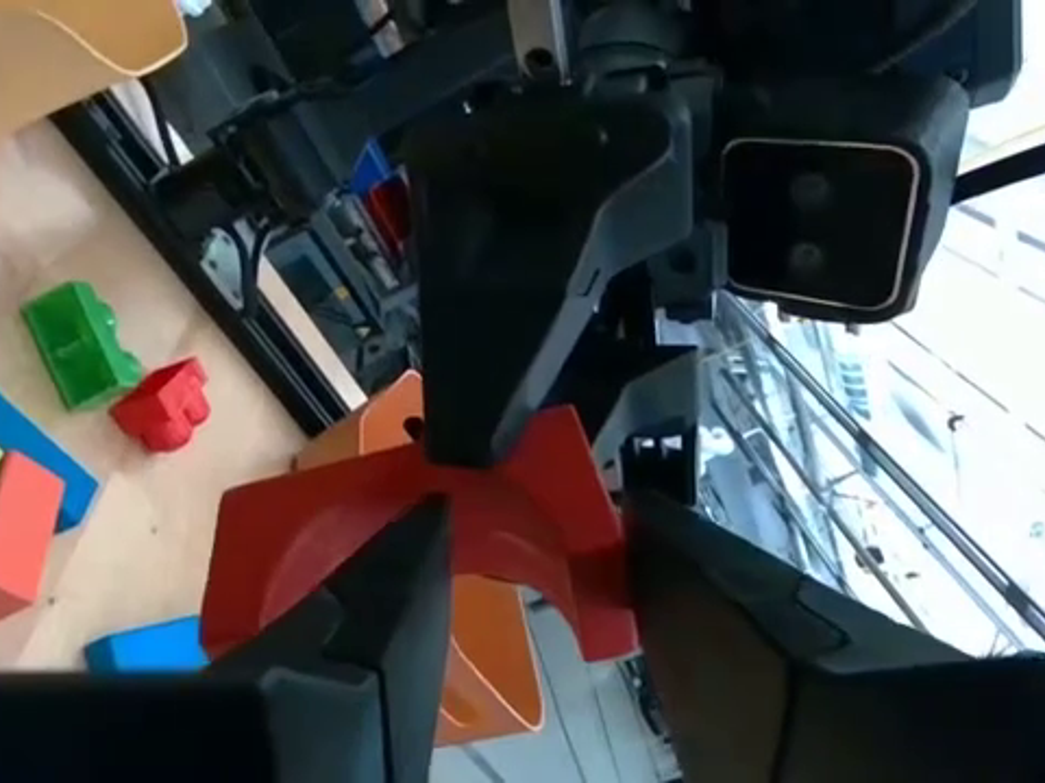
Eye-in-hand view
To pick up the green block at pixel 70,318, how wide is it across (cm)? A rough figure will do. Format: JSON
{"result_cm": 4}
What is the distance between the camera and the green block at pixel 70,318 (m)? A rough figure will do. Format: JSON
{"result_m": 0.37}
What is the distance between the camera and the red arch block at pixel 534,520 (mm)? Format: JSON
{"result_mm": 112}
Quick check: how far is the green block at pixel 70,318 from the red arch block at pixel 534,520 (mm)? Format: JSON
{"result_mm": 345}
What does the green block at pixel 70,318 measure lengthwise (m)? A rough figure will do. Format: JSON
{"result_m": 0.07}
